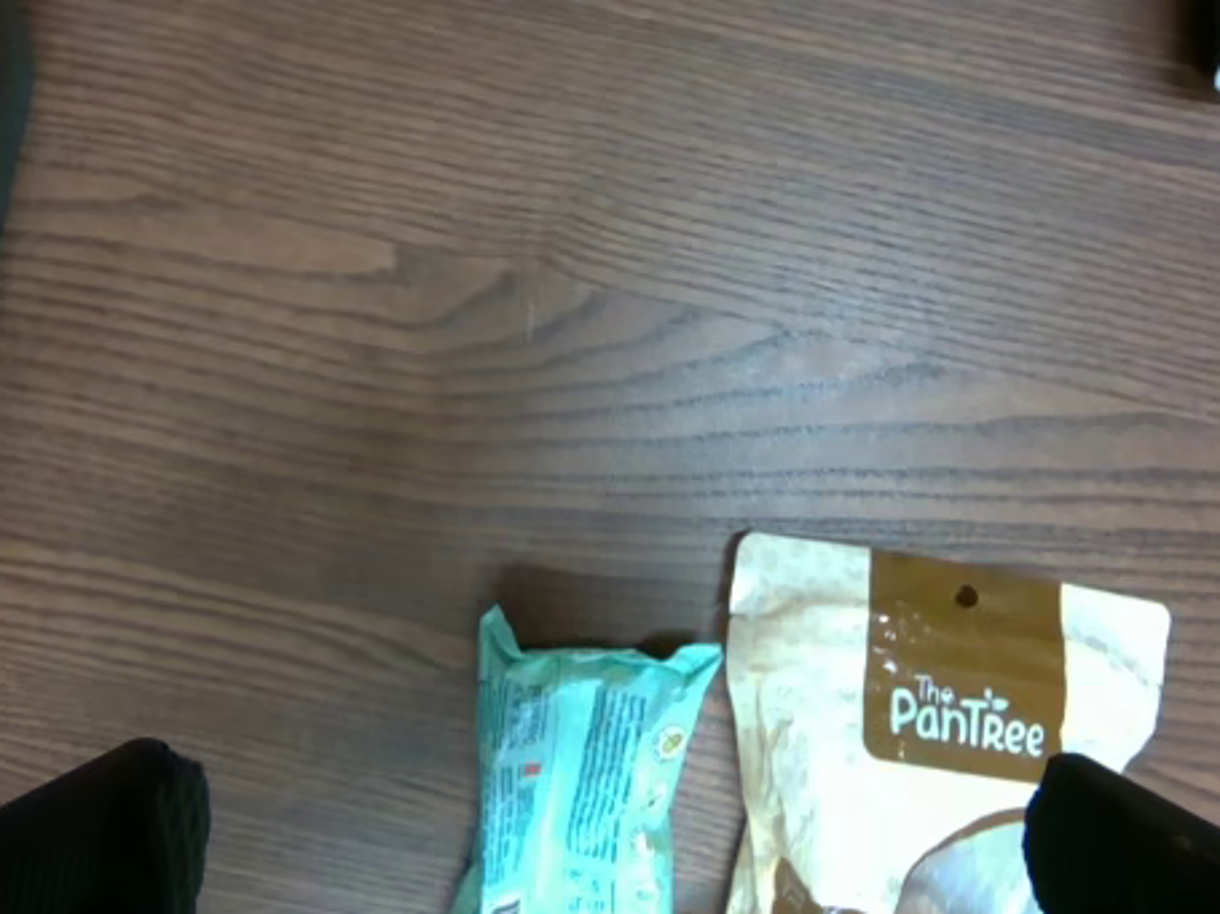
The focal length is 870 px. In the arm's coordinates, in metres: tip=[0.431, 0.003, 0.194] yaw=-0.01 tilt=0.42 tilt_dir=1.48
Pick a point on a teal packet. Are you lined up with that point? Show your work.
Teal packet: at (585, 711)
Where the gripper would land: (586, 561)
Gap right in the image ≈ -0.001 m
Gap up in the image ≈ -0.042 m
Image right, in the arm's axes = (cos(yaw), sin(yaw)) = (cos(-0.01), sin(-0.01)) = (1.000, -0.010)
Image up, in the arm's axes = (-sin(yaw), cos(yaw)) = (0.010, 1.000)
Move = gap right × image right + gap up × image up = -0.001 × (1.000, -0.010) + (-0.042) × (0.010, 1.000) = (-0.001, -0.042) m
Goal = tip + move = (0.431, 0.003) + (-0.001, -0.042) = (0.430, -0.039) m
Distance to move = √((-0.001)² + (-0.042)²) = 0.042 m
Lined up (within 0.02 m)? 0.042 ≥ 0.02, so no
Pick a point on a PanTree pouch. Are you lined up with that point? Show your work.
PanTree pouch: at (923, 671)
Where the gripper would land: (586, 561)
Gap right in the image ≈ 0.106 m
Gap up in the image ≈ -0.031 m
Image right, in the arm's axes = (cos(yaw), sin(yaw)) = (cos(-0.01), sin(-0.01)) = (1.000, -0.010)
Image up, in the arm's axes = (-sin(yaw), cos(yaw)) = (0.010, 1.000)
Move = gap right × image right + gap up × image up = 0.106 × (1.000, -0.010) + (-0.031) × (0.010, 1.000) = (0.106, -0.032) m
Goal = tip + move = (0.431, 0.003) + (0.106, -0.032) = (0.537, -0.029) m
Distance to move = √(0.106² + (-0.032)²) = 0.111 m
Lined up (within 0.02 m)? 0.111 ≥ 0.02, so no
